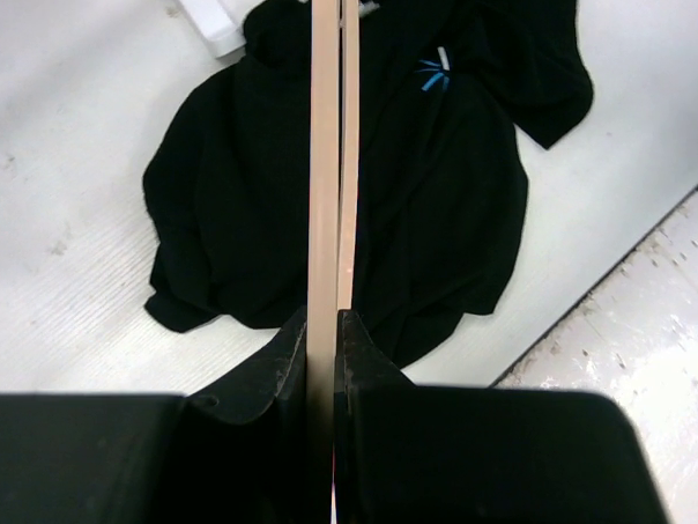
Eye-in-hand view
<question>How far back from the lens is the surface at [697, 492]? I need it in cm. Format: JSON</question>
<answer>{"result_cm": 39.5}</answer>
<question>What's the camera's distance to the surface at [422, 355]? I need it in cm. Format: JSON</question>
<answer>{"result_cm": 37.6}</answer>
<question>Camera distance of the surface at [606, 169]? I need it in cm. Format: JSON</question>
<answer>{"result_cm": 42.9}</answer>
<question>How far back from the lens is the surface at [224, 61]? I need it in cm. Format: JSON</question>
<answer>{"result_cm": 40.5}</answer>
